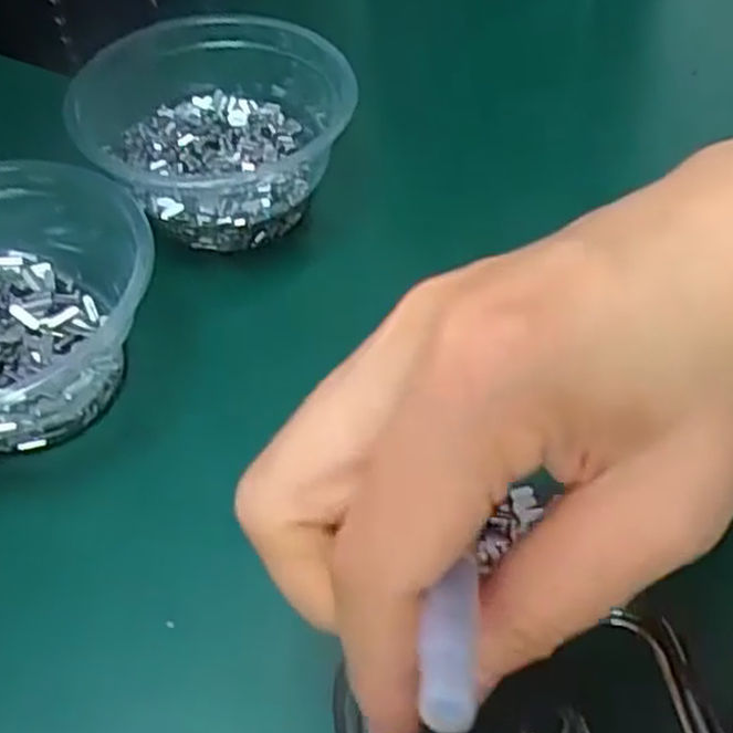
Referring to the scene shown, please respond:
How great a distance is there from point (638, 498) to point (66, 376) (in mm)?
221

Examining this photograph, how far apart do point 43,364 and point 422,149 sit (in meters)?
0.459

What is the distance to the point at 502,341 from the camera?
0.464 feet

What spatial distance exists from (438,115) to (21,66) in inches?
12.57

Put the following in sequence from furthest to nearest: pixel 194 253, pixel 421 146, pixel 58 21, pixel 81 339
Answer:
pixel 421 146 → pixel 58 21 → pixel 194 253 → pixel 81 339

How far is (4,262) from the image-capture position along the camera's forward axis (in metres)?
0.331

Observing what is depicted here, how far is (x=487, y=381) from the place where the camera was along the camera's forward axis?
0.459ft

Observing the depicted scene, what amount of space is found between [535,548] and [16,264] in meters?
0.246

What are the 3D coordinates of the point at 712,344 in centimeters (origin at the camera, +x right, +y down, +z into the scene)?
(5.8, -0.4, 14.8)

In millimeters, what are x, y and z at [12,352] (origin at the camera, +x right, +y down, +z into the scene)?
(-125, -5, 310)

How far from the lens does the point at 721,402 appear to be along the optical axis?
0.148 meters

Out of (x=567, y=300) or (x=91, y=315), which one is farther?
(x=91, y=315)

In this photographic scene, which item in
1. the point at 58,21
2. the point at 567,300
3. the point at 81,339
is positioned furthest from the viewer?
the point at 58,21

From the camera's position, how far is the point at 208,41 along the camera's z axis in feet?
1.248

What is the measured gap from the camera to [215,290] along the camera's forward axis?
0.364 meters

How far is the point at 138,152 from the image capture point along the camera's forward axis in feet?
1.217

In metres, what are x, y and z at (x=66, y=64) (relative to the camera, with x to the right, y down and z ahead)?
(-0.155, -0.156, 0.454)

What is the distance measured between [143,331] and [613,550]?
0.227m

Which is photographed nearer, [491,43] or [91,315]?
[91,315]

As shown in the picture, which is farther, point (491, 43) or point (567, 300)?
point (491, 43)

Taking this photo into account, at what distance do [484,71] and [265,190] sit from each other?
329 millimetres

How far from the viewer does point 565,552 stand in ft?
0.525

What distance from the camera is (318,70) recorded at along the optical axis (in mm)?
377
